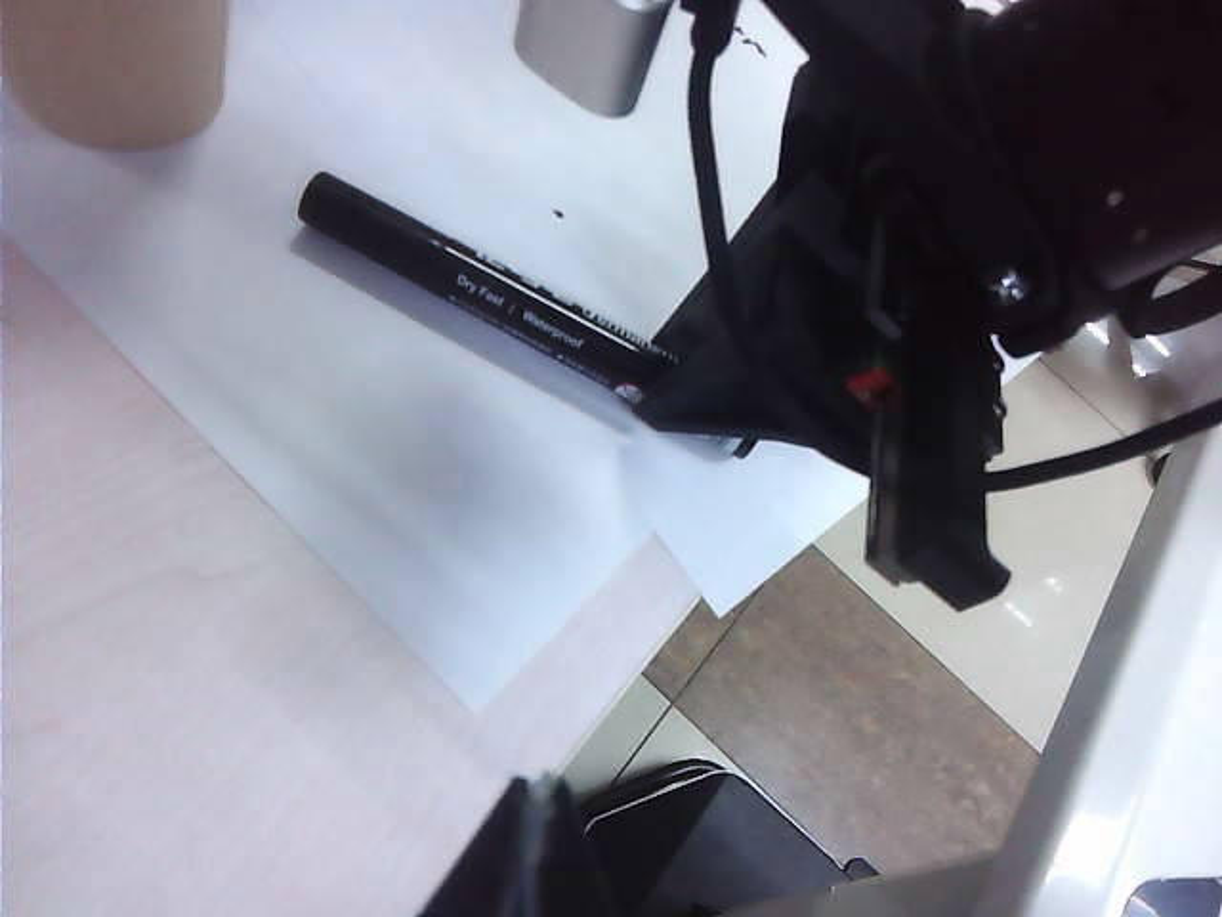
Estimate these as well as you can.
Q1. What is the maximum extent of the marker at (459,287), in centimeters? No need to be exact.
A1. Roughly 10 cm

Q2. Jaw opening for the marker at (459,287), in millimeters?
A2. Roughly 14 mm

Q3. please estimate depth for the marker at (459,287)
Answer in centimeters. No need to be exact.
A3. Roughly 23 cm

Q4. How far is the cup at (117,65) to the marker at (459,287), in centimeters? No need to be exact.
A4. Roughly 9 cm

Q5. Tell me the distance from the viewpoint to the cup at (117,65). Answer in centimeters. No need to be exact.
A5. Roughly 20 cm

